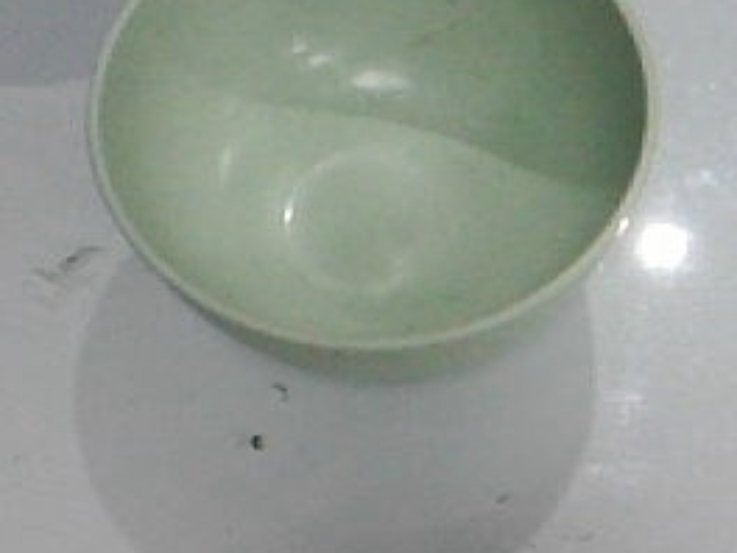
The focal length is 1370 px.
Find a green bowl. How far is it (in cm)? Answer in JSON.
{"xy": [372, 99], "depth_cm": 39.1}
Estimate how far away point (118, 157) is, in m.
0.32
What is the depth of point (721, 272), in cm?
37.6
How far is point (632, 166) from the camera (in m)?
0.32
